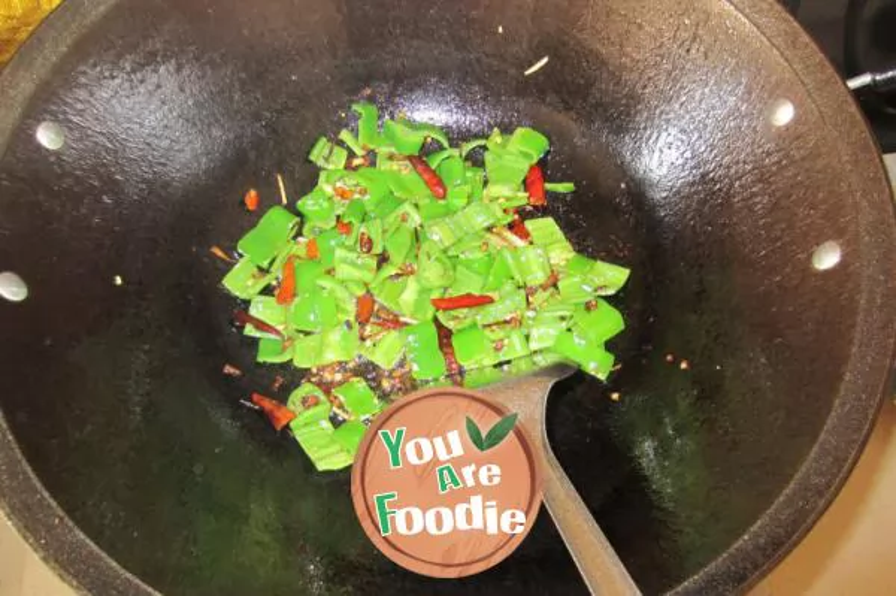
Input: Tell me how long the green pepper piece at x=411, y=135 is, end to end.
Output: 2.7 cm
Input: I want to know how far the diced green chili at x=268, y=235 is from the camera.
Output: 48.3 cm
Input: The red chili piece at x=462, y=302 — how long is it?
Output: 2.5 cm
